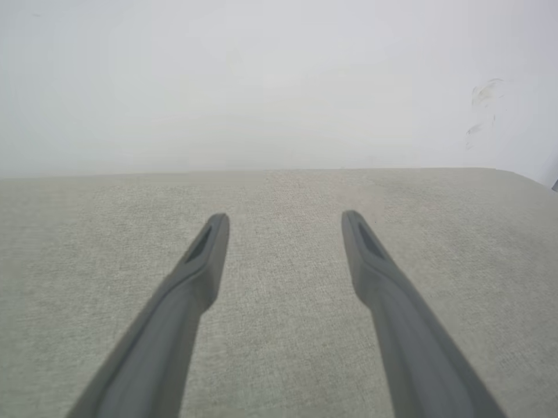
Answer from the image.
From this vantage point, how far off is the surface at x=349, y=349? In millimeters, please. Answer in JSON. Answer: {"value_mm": 187}
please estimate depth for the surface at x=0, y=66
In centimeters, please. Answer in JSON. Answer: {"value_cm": 41.2}
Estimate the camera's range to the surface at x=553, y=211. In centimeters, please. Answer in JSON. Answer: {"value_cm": 38.6}
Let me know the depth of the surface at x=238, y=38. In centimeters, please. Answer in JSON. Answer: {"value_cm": 45.7}
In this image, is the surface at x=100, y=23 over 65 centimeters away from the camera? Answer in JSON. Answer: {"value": false}
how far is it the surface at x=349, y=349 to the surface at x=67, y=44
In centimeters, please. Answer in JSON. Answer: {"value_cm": 53.8}
